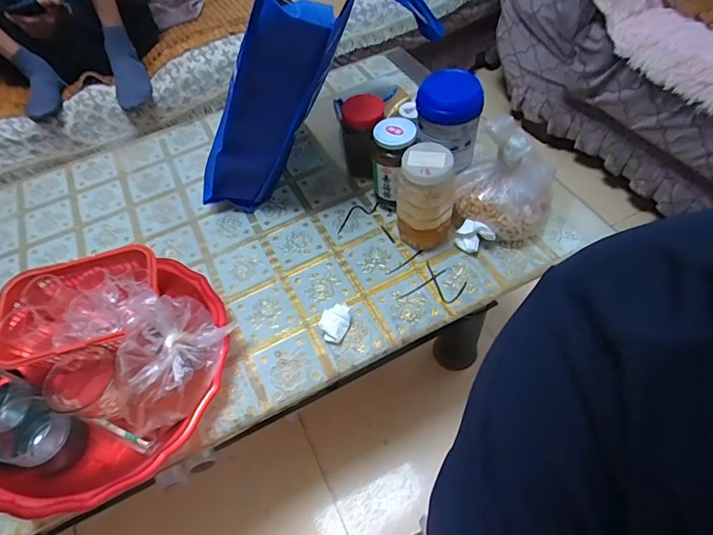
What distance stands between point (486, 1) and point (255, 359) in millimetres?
1510

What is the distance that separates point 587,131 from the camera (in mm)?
1332

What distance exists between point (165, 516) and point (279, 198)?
0.720m

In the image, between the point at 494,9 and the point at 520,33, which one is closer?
the point at 520,33

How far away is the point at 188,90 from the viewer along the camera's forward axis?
1299 millimetres

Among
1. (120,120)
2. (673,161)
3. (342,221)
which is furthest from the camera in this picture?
(120,120)

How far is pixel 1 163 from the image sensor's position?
1.216 metres

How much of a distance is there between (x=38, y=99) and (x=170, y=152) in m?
0.565

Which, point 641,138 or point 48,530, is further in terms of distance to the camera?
point 641,138

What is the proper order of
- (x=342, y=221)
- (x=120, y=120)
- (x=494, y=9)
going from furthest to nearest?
(x=494, y=9), (x=120, y=120), (x=342, y=221)

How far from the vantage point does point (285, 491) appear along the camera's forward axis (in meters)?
0.940

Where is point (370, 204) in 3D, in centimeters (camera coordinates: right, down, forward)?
(2.5, -11.5, 77.7)

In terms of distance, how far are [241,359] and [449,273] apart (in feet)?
1.118

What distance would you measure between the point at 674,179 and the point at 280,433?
1.191 meters

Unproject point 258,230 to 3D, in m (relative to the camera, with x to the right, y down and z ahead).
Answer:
(-0.177, -0.067, 0.772)

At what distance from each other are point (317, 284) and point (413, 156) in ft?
0.817

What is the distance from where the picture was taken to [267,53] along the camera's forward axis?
54.4 centimetres

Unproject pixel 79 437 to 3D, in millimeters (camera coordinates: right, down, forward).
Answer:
(-358, 220, 553)

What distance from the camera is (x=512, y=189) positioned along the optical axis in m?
0.658

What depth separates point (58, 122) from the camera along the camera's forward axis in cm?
120.0

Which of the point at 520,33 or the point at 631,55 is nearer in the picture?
the point at 631,55

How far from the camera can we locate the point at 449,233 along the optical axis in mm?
694

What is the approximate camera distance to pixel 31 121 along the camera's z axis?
3.860 ft
